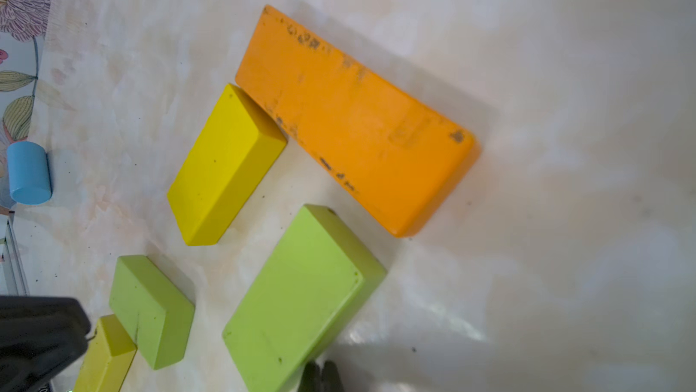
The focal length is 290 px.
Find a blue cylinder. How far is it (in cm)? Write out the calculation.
Location: (28, 173)
Edges: (27, 141), (32, 205)
Size in the image = √((32 − 27)² + (205 − 141)²) = 64 px
Physical size ≈ 6.4 cm
Depth = focal length × physical size ÷ size in the image = 290 × 6.4 ÷ 64 = 29.0 cm
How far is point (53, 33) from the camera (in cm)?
33.1
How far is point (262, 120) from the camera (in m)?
0.109
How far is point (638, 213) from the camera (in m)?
0.058
